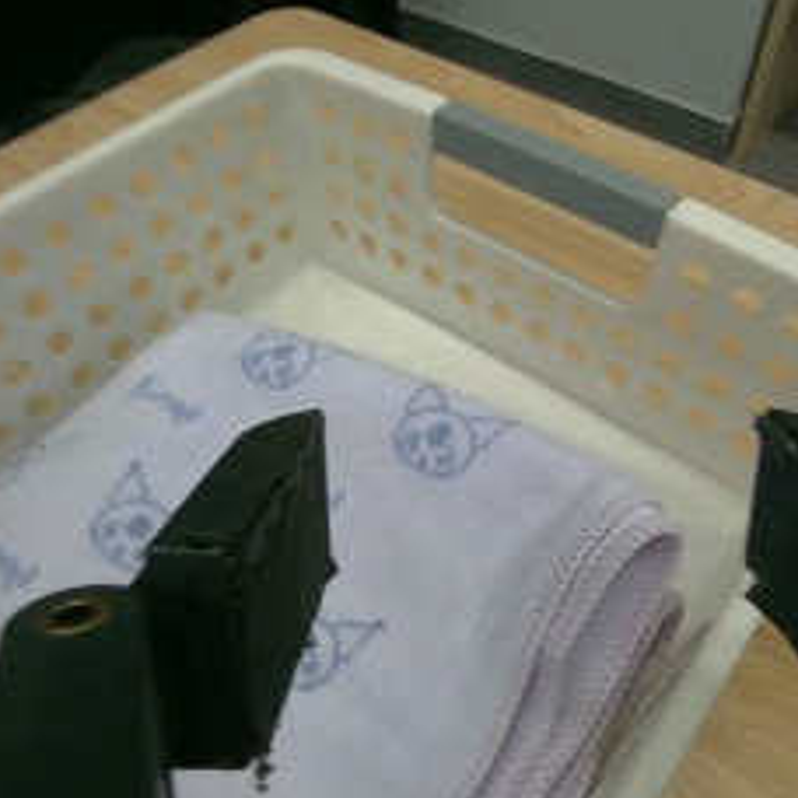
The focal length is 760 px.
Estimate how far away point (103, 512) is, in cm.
19.2
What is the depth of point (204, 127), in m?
0.235
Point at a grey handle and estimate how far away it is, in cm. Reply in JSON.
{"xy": [561, 176], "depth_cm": 20.9}
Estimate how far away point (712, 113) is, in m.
1.300
